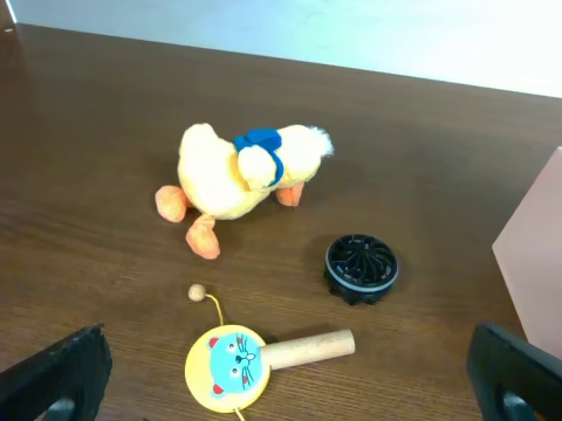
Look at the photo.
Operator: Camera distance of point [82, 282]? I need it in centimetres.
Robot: Around 27.1 centimeters.
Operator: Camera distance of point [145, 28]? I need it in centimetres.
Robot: Around 60.2 centimeters.
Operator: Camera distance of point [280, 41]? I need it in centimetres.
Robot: Around 57.6 centimeters.
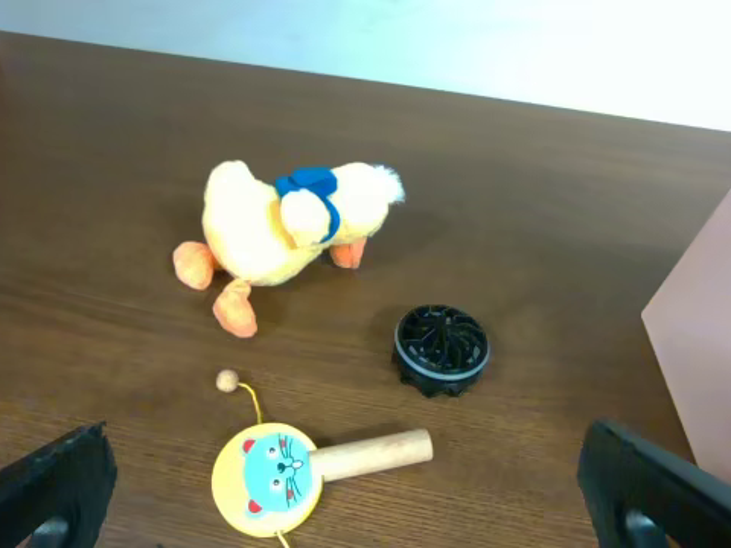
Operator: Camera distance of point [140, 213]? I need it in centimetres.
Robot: Around 36.3 centimeters.
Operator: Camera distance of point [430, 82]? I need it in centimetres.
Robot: Around 58.1 centimeters.
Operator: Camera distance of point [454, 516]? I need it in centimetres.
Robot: Around 22.5 centimeters.
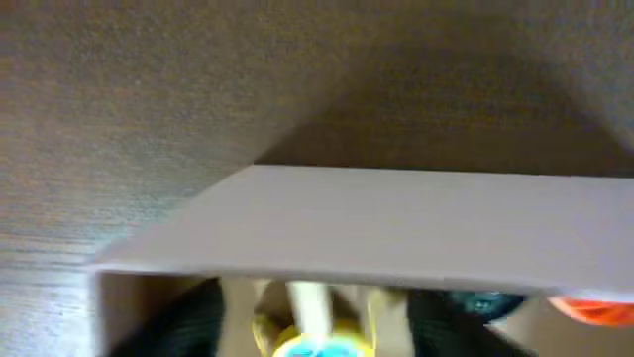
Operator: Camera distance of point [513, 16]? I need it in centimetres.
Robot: Around 13.5 centimeters.
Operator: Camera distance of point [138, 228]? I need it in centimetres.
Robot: Around 17.2 centimeters.
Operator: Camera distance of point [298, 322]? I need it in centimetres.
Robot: Around 16.5 centimeters.
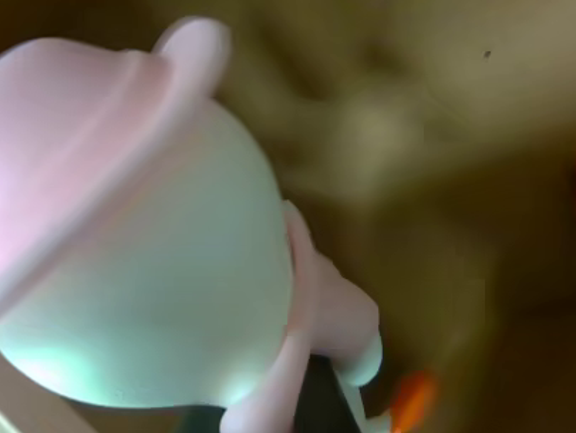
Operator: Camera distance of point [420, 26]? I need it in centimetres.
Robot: Around 14.9 centimeters.
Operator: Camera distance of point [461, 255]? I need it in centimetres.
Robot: Around 17.8 centimeters.
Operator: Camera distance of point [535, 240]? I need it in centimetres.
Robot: Around 17.3 centimeters.
